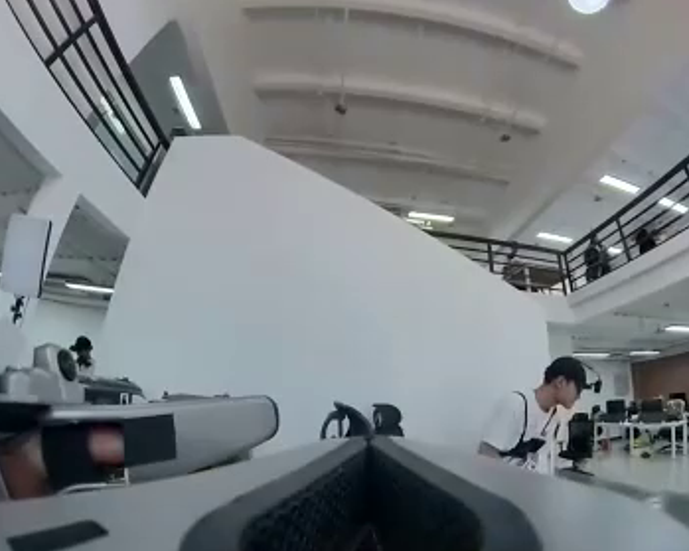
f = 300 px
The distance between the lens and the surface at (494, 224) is 758.0 cm.
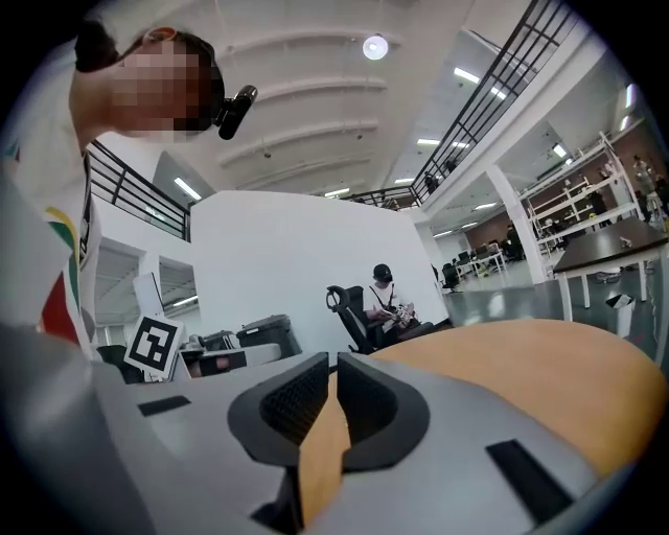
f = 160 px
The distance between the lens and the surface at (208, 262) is 240.0 cm.
